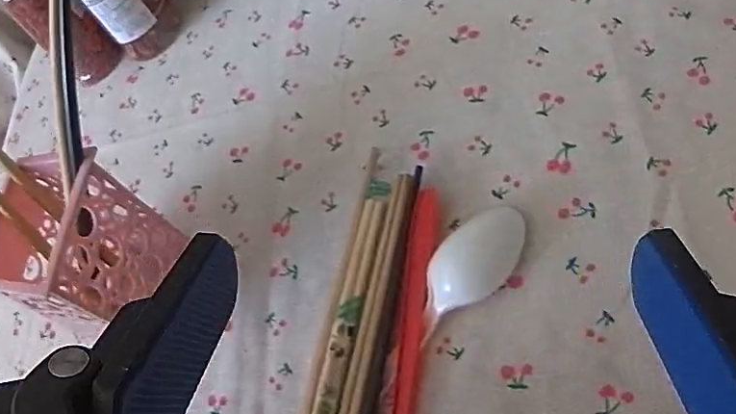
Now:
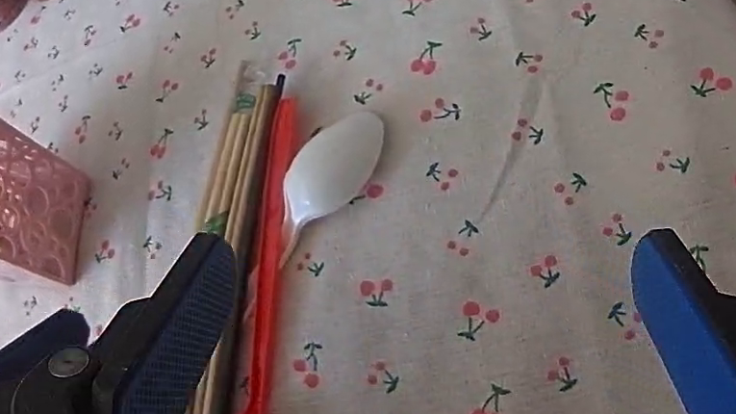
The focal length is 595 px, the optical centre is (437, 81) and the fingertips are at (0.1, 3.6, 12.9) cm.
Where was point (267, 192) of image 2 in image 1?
[408, 278]
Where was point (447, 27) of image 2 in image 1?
[580, 129]
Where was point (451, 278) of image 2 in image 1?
[589, 363]
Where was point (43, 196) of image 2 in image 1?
[158, 265]
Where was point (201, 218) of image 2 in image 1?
[335, 300]
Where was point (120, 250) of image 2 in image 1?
[239, 324]
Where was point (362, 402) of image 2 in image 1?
out of view
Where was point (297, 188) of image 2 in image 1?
[441, 277]
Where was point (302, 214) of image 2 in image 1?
[445, 302]
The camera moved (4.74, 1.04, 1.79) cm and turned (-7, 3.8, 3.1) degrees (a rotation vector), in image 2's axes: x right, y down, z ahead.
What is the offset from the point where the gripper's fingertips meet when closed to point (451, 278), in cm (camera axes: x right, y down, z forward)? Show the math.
Match in image 1: (589, 363)
Lens distortion: too large to triangulate
Estimated depth ≈ 21.6 cm
Right of the camera ≈ 0.5 cm
Down from the camera ≈ 7.4 cm
From the fingertips = (right, down, depth) - fingertips = (0.5, 7.4, 21.6) - (0.1, 3.6, 12.9) = (0.4, 3.8, 8.7) cm
If I closed now, would that point be between the fingertips? no
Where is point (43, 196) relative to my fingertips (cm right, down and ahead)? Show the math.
Match in image 1: (158, 265)
Lens distortion: too large to triangulate
Estimated depth ≈ 25.9 cm
Right of the camera ≈ -20.8 cm
Down from the camera ≈ 6.1 cm
From the fingertips = (right, down, depth) - fingertips = (-20.8, 6.1, 25.9) - (0.1, 3.6, 12.9) = (-20.9, 2.5, 13.0) cm
If I closed now, would that point be between the fingertips? no
